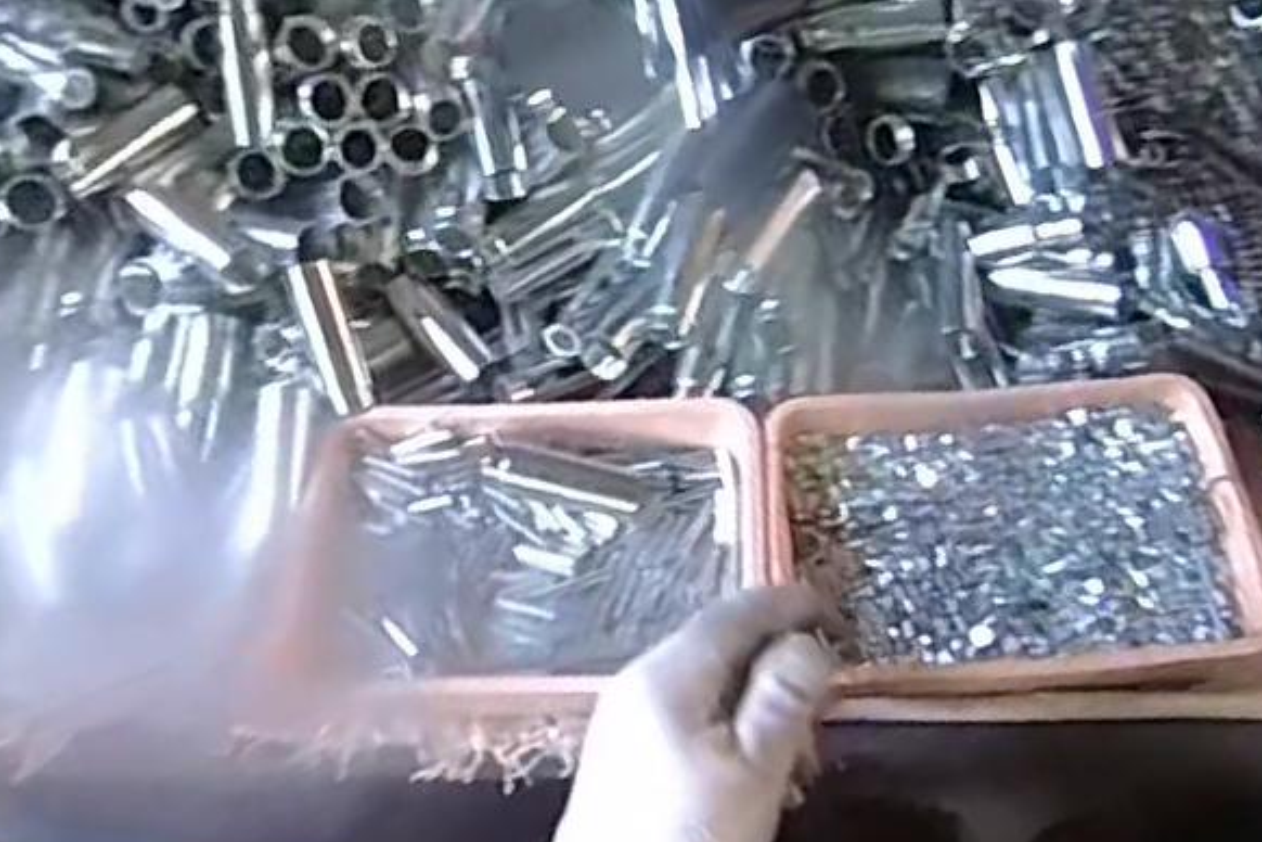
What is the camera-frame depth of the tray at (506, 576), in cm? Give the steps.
Edges: (282, 556), (768, 556)
Actual size across the line of sight: about 21.2 cm
Size in the image = 768 - 282 = 486 px
Focal length: about 1260 px
Distance = focal length * actual size / size in the image = 1260 * 21.2 / 486 = 55.0 cm
